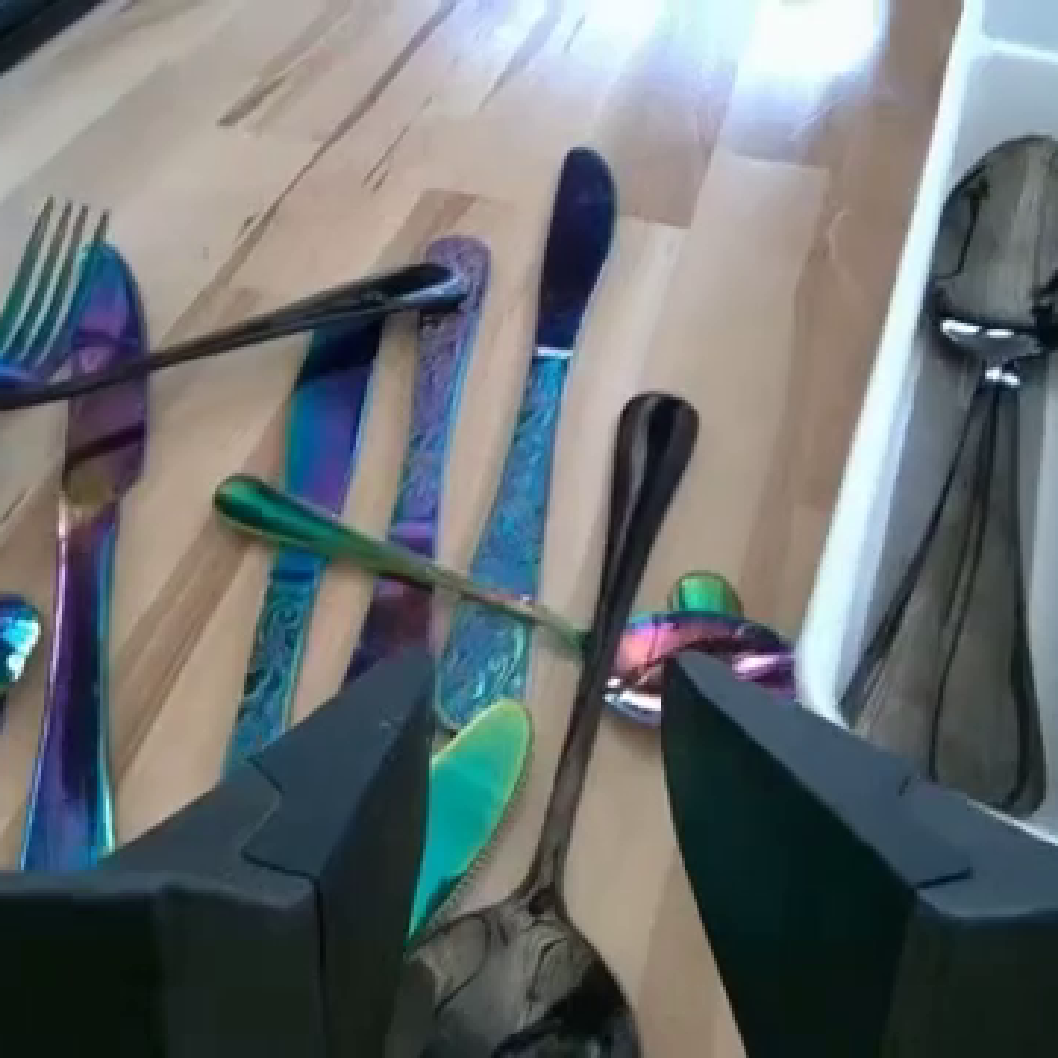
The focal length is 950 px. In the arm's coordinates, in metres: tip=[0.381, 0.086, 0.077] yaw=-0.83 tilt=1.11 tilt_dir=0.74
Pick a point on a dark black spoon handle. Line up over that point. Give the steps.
Dark black spoon handle: at (656, 439)
Spot straight below the gripper: (525, 936)
Offset right in the picture ≈ 0.039 m
Offset up in the picture ≈ 0.123 m
Picture right, in the arm's axes = (cos(yaw), sin(yaw)) = (cos(-0.83), sin(-0.83)) = (0.675, -0.738)
Picture up, in the arm's axes = (-sin(yaw), cos(yaw)) = (0.738, 0.675)
Move = offset right × picture right + offset up × picture up = 0.039 × (0.675, -0.738) + 0.123 × (0.738, 0.675) = (0.117, 0.054) m
Goal = tip + move = (0.381, 0.086) + (0.117, 0.054) = (0.498, 0.140) m
Distance to move = √(0.117² + 0.054²) = 0.129 m
Lined up to begin with (within 0.02 m)? 0.129 ≥ 0.02, so no
